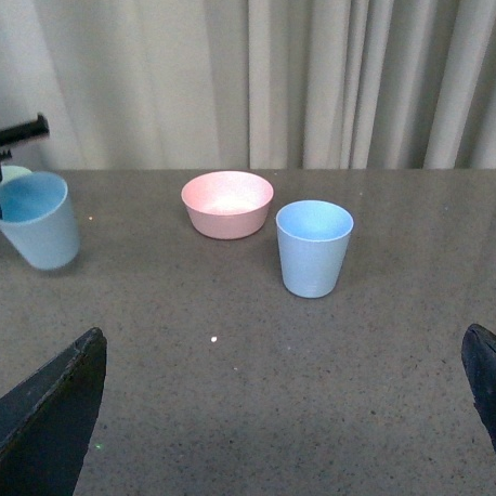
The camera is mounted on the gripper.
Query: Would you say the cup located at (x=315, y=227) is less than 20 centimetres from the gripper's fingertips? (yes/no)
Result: No
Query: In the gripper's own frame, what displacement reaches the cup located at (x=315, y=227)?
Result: 6.6 centimetres to the right; 15.7 centimetres down; 34.5 centimetres forward
